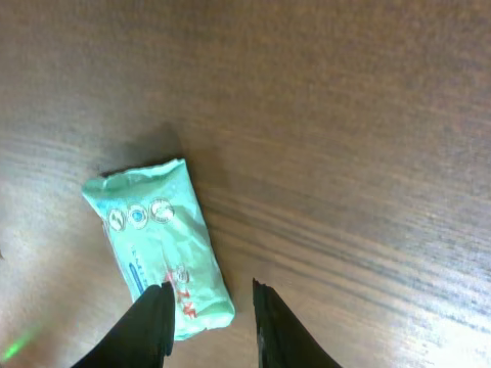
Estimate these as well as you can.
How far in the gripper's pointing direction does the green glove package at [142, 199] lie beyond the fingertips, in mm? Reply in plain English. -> The fingertips would draw level with the green glove package at [142, 199] after a forward move of 88 mm.
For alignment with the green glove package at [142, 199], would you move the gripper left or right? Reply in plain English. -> Relative to my fingers, the green glove package at [142, 199] is on my left.
